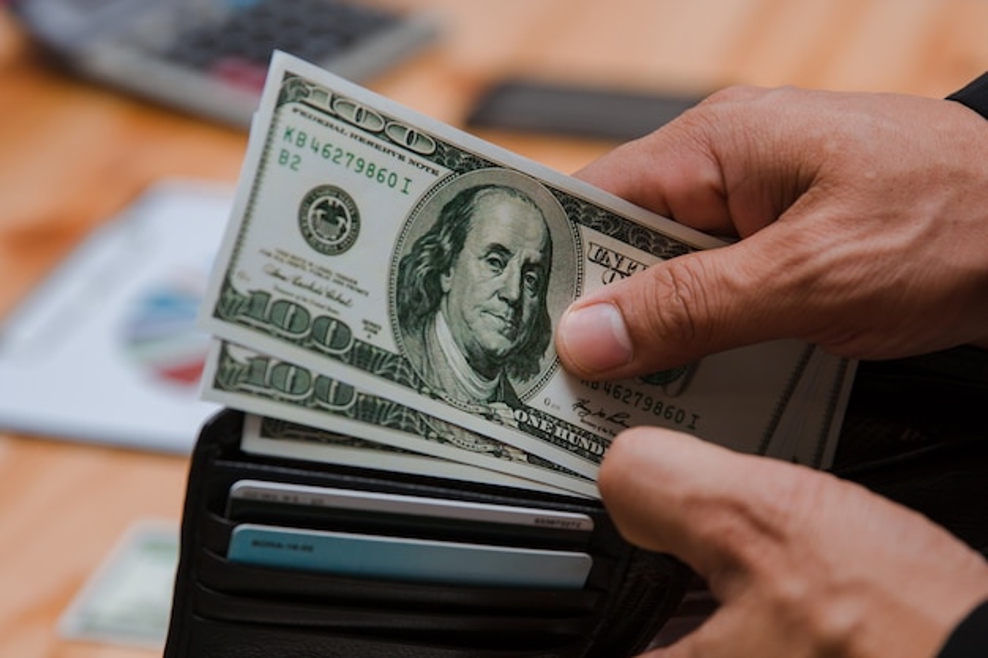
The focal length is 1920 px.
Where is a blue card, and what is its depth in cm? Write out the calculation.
Pixel: (407, 559)
Opposite edges: (231, 543), (587, 572)
Size in pixels = √((587 - 231)² + (572 - 543)²) = 357 px
Real size ≈ 8.1 cm
Depth = focal length × real size / size in pixels = 1920 × 8.1 / 357 = 43.6 cm
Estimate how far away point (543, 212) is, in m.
0.493
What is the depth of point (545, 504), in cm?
43.9
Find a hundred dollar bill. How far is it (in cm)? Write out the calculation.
Pixel: (461, 281)
Opposite edges: (239, 186), (835, 437)
Size in pixels = √((835 - 239)² + (437 - 186)²) = 647 px
Real size ≈ 16.2 cm
Depth = focal length × real size / size in pixels = 1920 × 16.2 / 647 = 48.1 cm
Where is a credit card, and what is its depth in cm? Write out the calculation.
Pixel: (404, 515)
Opposite edges: (228, 499), (591, 530)
Size in pixels = √((591 - 228)² + (530 - 499)²) = 364 px
Real size ≈ 8.2 cm
Depth = focal length × real size / size in pixels = 1920 × 8.2 / 364 = 43.3 cm
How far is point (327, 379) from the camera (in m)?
0.469
